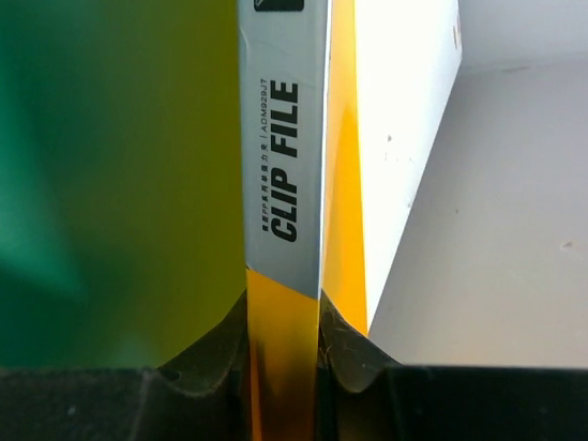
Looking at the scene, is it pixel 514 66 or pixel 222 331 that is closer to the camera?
pixel 222 331

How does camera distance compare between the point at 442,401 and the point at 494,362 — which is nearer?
the point at 442,401

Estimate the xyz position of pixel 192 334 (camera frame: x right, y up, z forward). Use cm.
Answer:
(-4.2, -4.8, 17.3)

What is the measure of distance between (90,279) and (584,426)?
0.140 meters

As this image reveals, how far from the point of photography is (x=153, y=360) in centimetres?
16.0

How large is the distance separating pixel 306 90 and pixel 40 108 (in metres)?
0.082

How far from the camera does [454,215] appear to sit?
1.665 feet

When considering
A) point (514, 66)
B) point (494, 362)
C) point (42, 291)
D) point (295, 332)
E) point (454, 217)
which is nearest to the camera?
point (295, 332)

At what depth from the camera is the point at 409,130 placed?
404 millimetres

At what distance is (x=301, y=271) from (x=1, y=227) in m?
0.084

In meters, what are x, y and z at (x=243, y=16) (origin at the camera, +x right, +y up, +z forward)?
(-0.009, 0.037, 0.078)

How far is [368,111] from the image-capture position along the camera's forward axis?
320 millimetres

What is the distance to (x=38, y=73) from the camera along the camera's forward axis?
112 millimetres

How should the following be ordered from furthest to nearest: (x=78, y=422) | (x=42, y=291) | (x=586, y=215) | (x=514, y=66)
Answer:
1. (x=514, y=66)
2. (x=586, y=215)
3. (x=42, y=291)
4. (x=78, y=422)

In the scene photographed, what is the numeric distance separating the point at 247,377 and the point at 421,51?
0.399 meters

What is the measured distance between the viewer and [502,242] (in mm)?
464

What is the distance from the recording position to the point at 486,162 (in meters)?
0.531

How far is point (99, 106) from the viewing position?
0.132 m

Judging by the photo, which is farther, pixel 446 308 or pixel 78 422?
pixel 446 308

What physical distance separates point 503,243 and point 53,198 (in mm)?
456

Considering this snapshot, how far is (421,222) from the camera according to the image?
1.707 feet

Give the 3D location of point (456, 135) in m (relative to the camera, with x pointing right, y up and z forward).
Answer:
(0.220, 0.115, 0.575)

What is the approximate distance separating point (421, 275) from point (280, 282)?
41.8cm
